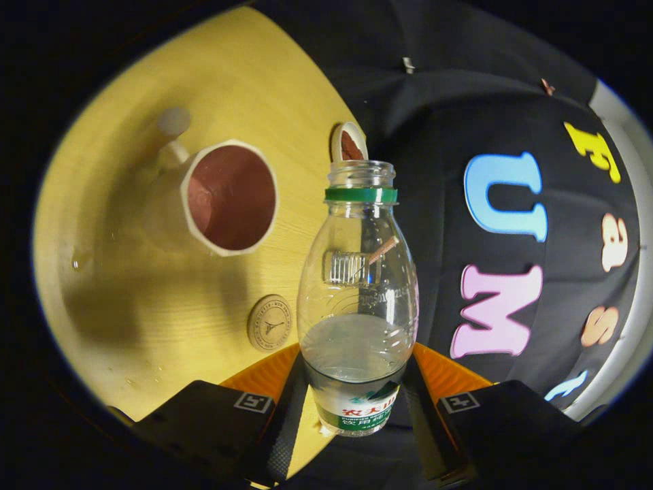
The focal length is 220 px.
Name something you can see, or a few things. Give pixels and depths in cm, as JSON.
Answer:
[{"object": "round coaster", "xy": [269, 322], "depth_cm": 27.4}, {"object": "label", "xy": [358, 412], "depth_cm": 9.4}, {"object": "bottle", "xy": [357, 299], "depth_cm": 8.8}]

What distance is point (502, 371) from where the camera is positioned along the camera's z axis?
0.457 m

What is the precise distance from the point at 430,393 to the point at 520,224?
70.3 centimetres

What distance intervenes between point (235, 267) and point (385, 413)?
22.8 centimetres

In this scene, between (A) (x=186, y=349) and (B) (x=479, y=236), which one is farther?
(B) (x=479, y=236)

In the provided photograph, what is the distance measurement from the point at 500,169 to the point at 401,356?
2.527ft

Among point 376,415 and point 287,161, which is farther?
point 287,161

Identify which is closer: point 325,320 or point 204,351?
point 325,320

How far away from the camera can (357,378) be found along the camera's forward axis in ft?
0.291

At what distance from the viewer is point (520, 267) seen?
48.0cm

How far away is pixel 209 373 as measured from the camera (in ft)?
0.574

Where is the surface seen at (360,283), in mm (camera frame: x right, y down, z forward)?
(14, 18, 88)

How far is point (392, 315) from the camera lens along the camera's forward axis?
0.088m

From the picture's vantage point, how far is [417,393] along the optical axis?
7.4 cm

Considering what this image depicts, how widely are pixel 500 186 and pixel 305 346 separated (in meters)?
0.751

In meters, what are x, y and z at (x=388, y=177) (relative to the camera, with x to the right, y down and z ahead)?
(0.026, -0.034, 0.091)

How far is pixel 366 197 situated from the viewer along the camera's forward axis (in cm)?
8.8

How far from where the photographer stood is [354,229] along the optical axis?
91 mm
